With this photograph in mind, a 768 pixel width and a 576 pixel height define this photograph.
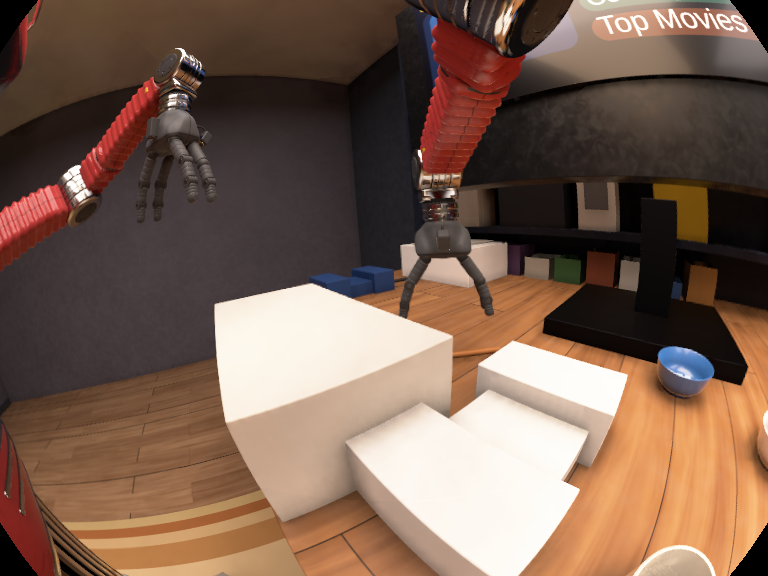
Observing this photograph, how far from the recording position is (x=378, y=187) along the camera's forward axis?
2.403 m

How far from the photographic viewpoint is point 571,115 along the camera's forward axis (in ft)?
1.591

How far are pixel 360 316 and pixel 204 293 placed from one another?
229.6 cm

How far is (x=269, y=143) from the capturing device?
2143 millimetres

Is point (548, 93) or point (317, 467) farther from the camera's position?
point (548, 93)

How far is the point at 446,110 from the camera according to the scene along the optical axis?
23.2 cm

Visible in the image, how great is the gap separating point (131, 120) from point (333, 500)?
611 mm

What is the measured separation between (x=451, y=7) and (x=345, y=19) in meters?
2.253

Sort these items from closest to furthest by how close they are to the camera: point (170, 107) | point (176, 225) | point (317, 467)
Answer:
point (317, 467), point (170, 107), point (176, 225)

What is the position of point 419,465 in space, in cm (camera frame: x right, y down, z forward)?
(2.7, 13.5, 17.5)

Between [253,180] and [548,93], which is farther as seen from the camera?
[253,180]

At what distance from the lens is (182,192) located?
177.7cm

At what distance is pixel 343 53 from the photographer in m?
1.806

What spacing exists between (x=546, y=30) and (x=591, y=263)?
1003mm

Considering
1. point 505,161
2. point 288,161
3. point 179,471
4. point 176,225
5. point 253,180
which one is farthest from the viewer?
point 288,161

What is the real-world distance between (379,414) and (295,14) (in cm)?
236.4

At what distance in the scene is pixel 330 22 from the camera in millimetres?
1330

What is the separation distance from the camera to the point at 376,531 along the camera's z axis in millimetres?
176

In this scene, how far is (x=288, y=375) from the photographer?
0.691 feet

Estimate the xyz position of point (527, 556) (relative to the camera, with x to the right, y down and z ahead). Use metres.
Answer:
(0.082, 0.153, 0.084)

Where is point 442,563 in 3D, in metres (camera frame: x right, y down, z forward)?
(0.041, 0.193, 0.116)

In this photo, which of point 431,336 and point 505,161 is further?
point 505,161

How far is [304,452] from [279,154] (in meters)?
2.636
